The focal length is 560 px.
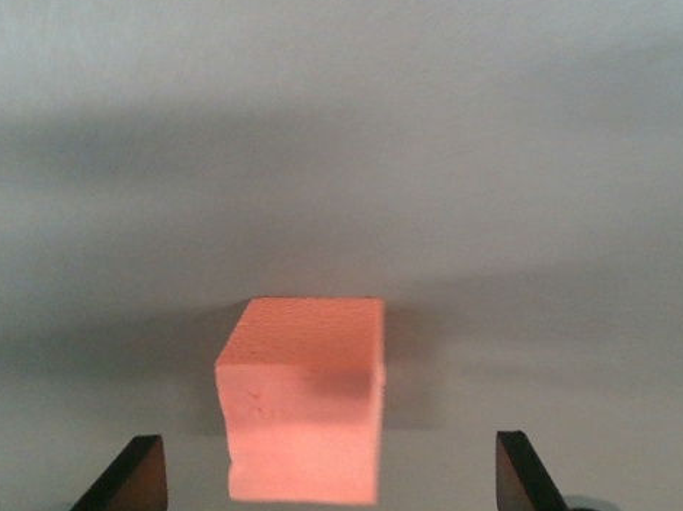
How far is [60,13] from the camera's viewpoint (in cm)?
22.3

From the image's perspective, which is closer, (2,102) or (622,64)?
(622,64)

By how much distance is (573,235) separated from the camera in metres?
0.232

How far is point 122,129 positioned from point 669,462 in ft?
0.957

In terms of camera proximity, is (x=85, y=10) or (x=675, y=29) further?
(x=85, y=10)

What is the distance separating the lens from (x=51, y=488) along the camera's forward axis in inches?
12.00

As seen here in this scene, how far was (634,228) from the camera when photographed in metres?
0.228

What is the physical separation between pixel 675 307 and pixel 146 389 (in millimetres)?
245

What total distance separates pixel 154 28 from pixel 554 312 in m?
0.204

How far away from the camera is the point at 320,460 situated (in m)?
0.213

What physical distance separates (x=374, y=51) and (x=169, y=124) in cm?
8.9

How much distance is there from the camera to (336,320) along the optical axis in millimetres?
230

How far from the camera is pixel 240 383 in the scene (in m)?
0.204

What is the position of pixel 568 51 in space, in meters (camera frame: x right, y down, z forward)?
(0.088, -0.079, 0.209)

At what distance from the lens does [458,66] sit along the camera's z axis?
0.217 metres

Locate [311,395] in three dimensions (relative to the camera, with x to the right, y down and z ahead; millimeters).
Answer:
(-10, 50, 203)

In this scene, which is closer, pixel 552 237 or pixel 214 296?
pixel 552 237
